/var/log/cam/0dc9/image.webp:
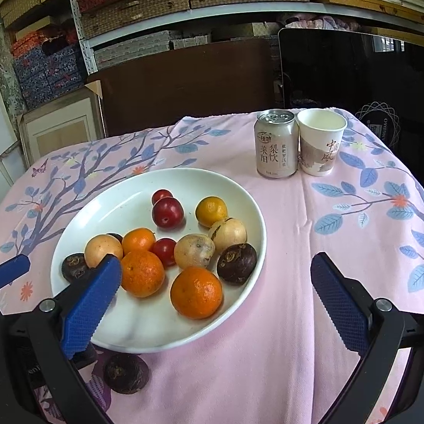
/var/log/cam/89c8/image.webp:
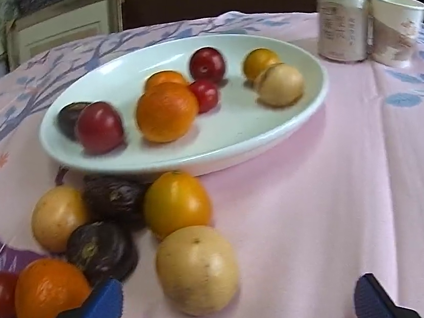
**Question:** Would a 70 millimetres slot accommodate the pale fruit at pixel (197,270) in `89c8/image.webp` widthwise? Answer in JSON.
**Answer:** {"estimate": true}

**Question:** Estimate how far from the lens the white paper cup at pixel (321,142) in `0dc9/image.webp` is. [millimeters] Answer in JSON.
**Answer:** {"estimate_mm": 296}

